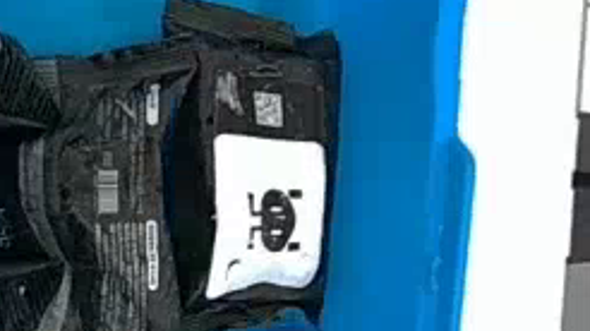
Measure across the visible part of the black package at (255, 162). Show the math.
True span ≈ 12.7 cm
Opposite edges: (251, 15), (260, 322)
Apparent span = √((260 - 251)² + (322 - 15)²) = 307 px
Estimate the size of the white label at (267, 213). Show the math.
True span ≈ 5.7 cm
Opposite edges: (264, 282), (271, 140)
Apparent span = √((271 - 264)² + (282 - 140)²) = 142 px
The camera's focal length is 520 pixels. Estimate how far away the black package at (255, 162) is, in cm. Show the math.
Depth = focal length · true span / apparent span = 520 · 12.7 / 307 = 21.5 cm
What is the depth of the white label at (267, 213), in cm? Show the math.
Depth = focal length · true span / apparent span = 520 · 5.7 / 142 = 20.9 cm
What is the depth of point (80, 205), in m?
0.174
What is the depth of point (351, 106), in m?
0.234
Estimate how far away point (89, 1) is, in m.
0.204
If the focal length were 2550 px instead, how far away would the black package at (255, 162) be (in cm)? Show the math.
Depth = focal length · true span / apparent span = 2550 · 12.7 / 307 = 105.5 cm
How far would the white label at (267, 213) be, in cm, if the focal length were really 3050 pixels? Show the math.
Depth = focal length · true span / apparent span = 3050 · 5.7 / 142 = 122.4 cm
